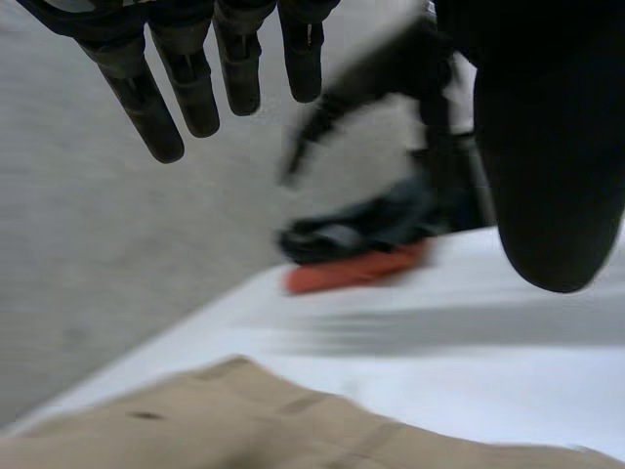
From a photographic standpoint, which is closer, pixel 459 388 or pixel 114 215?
pixel 459 388

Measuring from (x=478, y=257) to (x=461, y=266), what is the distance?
30mm

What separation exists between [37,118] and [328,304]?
1.852 feet

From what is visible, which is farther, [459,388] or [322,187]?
[322,187]

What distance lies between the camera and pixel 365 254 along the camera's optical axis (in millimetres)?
546

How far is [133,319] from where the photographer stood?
2.265ft

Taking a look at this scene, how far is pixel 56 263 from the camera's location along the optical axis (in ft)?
2.011

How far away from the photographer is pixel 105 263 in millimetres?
670

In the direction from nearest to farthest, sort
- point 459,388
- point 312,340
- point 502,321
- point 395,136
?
1. point 459,388
2. point 502,321
3. point 312,340
4. point 395,136

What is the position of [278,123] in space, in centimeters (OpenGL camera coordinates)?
(-9.7, 31.9, -107.0)

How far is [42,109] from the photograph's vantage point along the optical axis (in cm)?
63.3

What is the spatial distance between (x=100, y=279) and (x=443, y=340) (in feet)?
1.896

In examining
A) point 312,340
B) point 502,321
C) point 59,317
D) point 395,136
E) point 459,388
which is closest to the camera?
point 459,388

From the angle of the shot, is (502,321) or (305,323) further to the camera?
(305,323)

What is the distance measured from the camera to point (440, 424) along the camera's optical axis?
0.840ft

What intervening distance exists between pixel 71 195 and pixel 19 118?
13.9 centimetres

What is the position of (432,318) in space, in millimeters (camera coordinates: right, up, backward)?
(124, -84, -399)

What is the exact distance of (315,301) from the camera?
0.574 metres

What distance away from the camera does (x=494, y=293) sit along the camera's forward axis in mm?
403

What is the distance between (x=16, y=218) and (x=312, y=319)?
48.2 centimetres

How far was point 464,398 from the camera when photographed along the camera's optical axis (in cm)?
27.1

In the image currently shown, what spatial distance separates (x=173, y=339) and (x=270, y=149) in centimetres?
56.8

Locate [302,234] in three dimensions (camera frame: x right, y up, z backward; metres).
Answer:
(-0.017, 0.004, -0.589)
